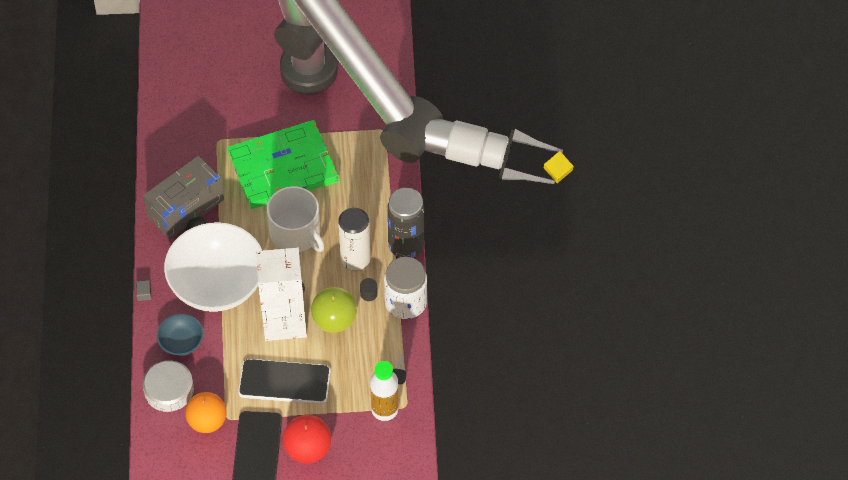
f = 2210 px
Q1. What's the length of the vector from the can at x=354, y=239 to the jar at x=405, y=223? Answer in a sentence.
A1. My estimate is 0.1 m.

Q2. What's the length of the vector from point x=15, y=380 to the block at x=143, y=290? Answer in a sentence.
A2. My estimate is 0.6 m.

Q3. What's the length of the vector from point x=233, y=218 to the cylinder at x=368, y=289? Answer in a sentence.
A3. My estimate is 0.3 m.

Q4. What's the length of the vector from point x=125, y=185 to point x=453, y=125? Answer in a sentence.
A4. My estimate is 1.3 m.

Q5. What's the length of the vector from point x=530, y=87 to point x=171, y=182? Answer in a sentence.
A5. My estimate is 1.4 m.

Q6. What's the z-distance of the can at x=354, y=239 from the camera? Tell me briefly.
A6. Somewhere near 3.8 m.

